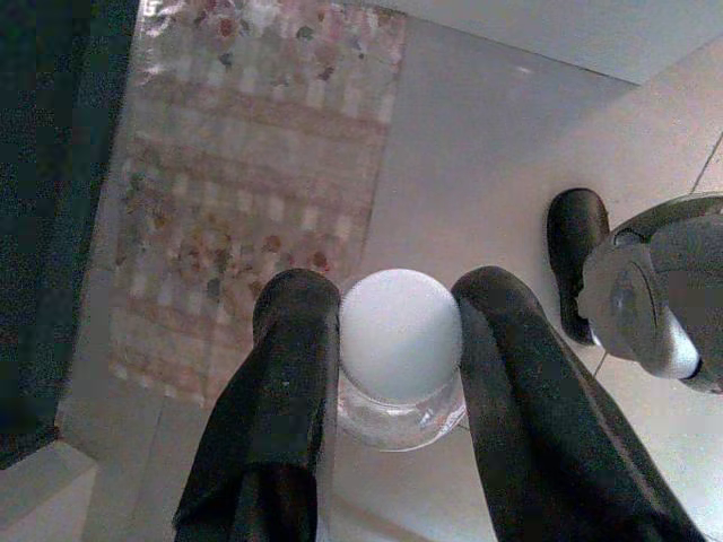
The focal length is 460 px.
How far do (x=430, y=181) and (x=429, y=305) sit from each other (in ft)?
1.779

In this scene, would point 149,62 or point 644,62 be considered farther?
point 149,62

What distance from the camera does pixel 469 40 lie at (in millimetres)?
577

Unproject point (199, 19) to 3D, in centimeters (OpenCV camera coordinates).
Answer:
(-23.7, -35.5, 64.2)

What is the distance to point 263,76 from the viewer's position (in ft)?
2.091

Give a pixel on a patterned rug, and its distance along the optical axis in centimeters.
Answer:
(243,192), 67.3 centimeters

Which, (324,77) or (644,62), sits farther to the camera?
(324,77)

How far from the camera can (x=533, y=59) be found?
566mm

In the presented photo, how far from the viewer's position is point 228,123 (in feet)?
2.165

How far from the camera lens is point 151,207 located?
2.326ft

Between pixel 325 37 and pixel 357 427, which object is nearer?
pixel 357 427

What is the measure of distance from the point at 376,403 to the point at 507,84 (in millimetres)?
573

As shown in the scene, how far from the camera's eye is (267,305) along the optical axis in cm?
8.9

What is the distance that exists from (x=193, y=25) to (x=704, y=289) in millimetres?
693

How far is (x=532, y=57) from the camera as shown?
0.566 m

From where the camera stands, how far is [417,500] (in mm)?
684

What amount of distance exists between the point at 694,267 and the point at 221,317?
0.636m

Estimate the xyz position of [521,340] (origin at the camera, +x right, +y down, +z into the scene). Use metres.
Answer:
(0.024, 0.011, 0.070)

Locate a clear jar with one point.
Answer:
(402,391)
